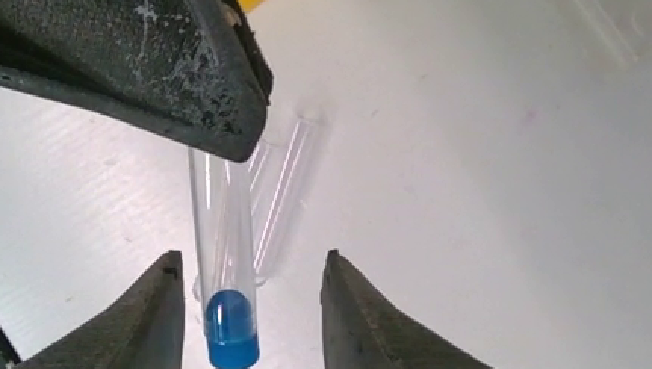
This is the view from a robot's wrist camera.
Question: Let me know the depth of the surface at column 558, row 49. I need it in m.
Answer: Roughly 0.265m from the viewpoint.

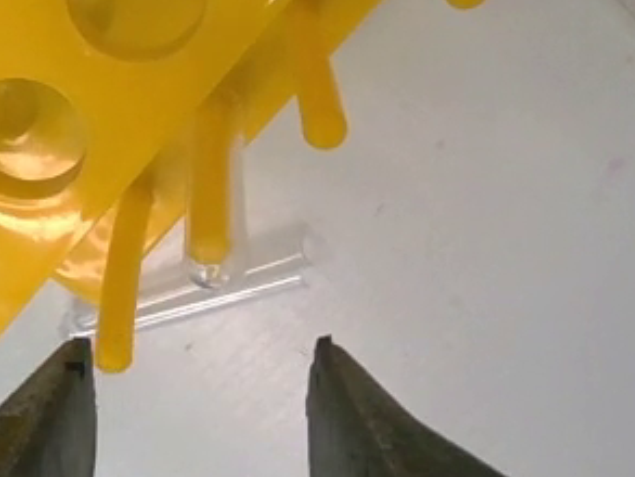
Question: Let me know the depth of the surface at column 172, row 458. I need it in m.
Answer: Roughly 0.296m from the viewpoint.

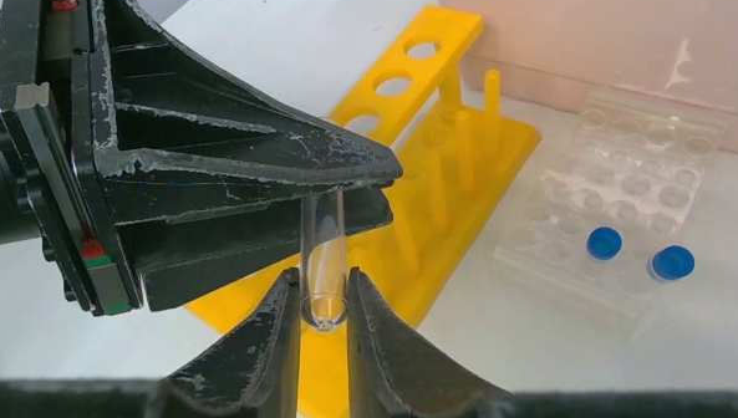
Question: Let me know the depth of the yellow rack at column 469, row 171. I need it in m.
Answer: Roughly 0.325m from the viewpoint.

